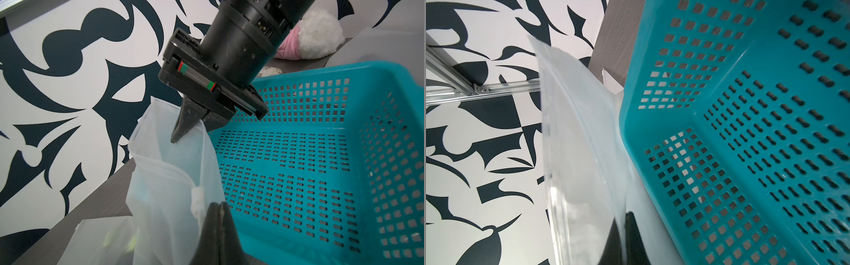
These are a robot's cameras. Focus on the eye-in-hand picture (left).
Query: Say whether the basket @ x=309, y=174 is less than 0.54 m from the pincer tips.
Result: Yes.
